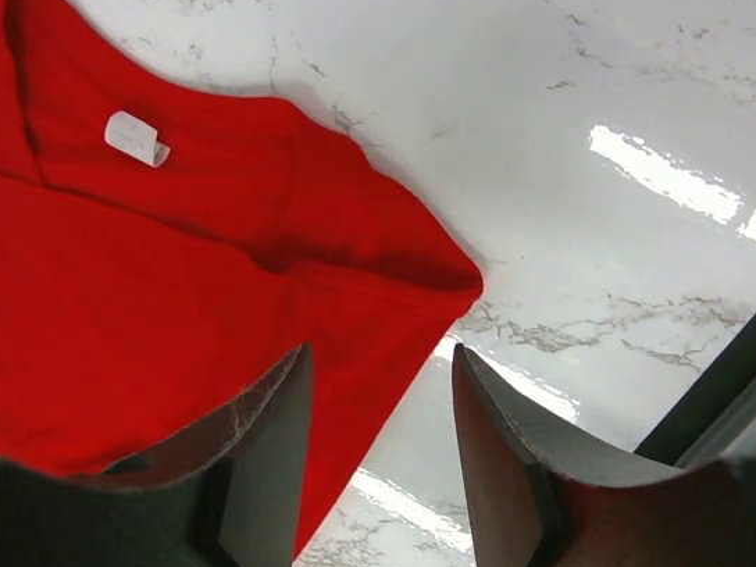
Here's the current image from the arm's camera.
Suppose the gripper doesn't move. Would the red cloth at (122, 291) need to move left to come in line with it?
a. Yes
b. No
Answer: b
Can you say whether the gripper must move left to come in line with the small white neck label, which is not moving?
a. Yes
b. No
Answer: a
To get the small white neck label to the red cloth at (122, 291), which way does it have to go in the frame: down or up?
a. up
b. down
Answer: b
